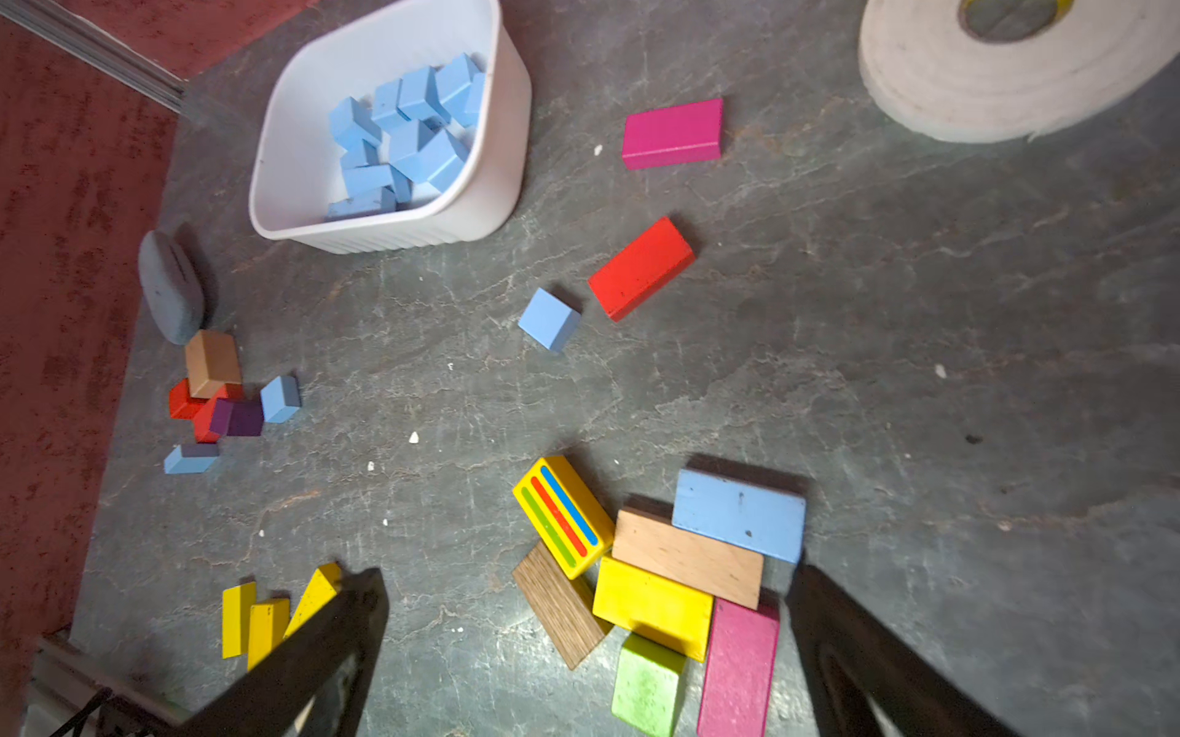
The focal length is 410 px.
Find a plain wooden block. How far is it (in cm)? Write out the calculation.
Location: (559, 597)
Edges: (537, 617), (587, 586)
Span in pixels = √((587 - 537)² + (617 - 586)²) = 59 px
Actual span ≈ 3.4 cm
Depth = focal length × actual span / span in pixels = 410 × 3.4 / 59 = 23.6 cm
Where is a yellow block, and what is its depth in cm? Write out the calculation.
Location: (645, 602)
Edges: (596, 585), (709, 630)
Span in pixels = √((709 - 596)² + (630 - 585)²) = 122 px
Actual span ≈ 5.9 cm
Depth = focal length × actual span / span in pixels = 410 × 5.9 / 122 = 19.8 cm
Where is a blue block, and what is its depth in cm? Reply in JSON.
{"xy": [747, 515], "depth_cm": 20.3}
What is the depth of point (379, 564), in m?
0.312
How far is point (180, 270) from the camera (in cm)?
47.2
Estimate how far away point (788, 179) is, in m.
0.236
